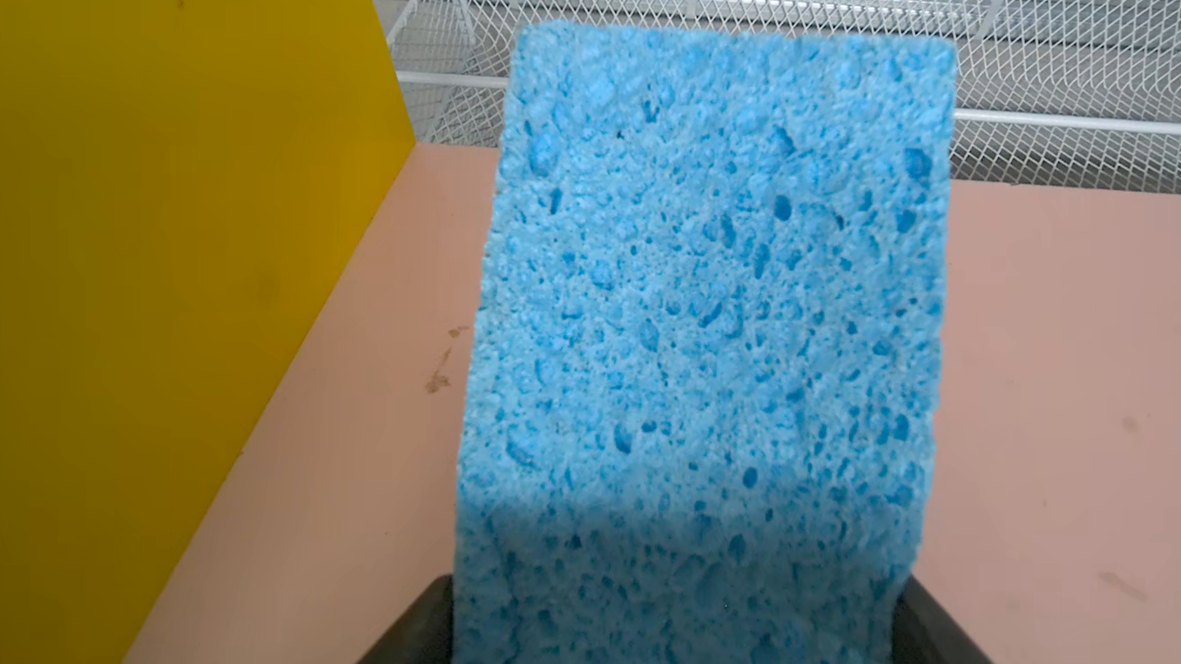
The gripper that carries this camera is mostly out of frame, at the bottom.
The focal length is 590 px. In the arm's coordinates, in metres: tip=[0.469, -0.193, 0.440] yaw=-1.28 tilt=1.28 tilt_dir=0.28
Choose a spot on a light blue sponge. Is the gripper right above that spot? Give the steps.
Light blue sponge: at (698, 463)
Where the gripper would land: (666, 617)
Gap right in the picture ≈ 0.002 m
Gap up in the picture ≈ 0.006 m
Picture right, in the arm's axes = (cos(yaw), sin(yaw)) = (cos(-1.28), sin(-1.28)) = (0.287, -0.958)
Picture up, in the arm's axes = (-sin(yaw), cos(yaw)) = (0.958, 0.287)
Move = gap right × picture right + gap up × picture up = 0.002 × (0.287, -0.958) + 0.006 × (0.958, 0.287) = (0.006, 0.000) m
Goal = tip + move = (0.469, -0.193) + (0.006, 0.000) = (0.475, -0.193) m
Length of the move = √(0.006² + 0.000²) = 0.006 m
Lined up (within 0.02 m)? 0.006 < 0.02, so yes
